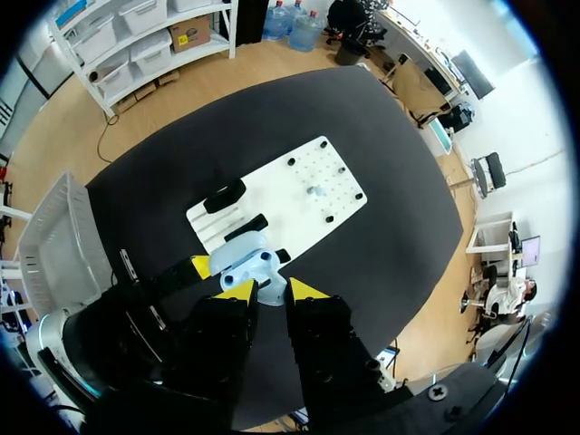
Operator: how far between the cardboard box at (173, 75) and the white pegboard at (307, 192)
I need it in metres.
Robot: 1.540 meters
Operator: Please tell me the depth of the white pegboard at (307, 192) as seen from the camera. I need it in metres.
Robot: 0.329 meters
